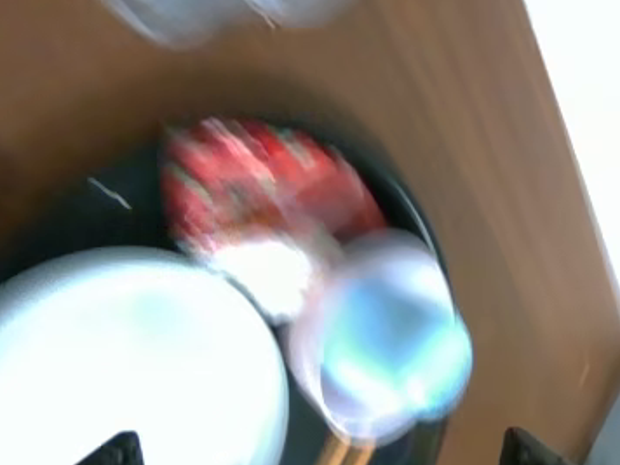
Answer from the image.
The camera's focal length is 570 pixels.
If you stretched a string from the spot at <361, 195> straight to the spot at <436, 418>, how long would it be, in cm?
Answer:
21.5
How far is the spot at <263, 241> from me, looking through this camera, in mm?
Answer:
306
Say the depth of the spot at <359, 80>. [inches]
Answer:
15.0
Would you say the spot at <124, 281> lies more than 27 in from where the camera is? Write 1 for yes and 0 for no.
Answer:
0
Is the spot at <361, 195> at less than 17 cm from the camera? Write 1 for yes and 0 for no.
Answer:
0
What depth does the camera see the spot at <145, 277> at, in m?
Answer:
0.280
